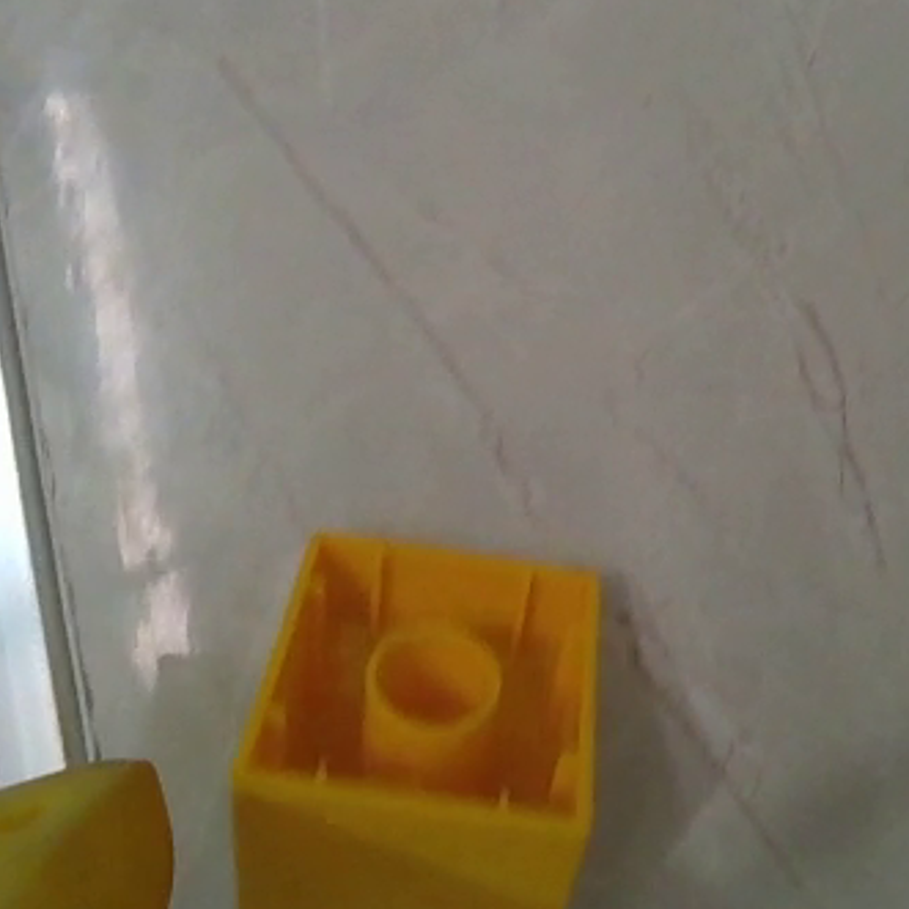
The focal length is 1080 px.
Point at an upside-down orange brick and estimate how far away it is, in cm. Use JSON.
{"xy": [416, 792], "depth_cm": 10.4}
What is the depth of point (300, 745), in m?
0.11
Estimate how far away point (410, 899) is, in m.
0.10
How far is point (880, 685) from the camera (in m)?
0.12
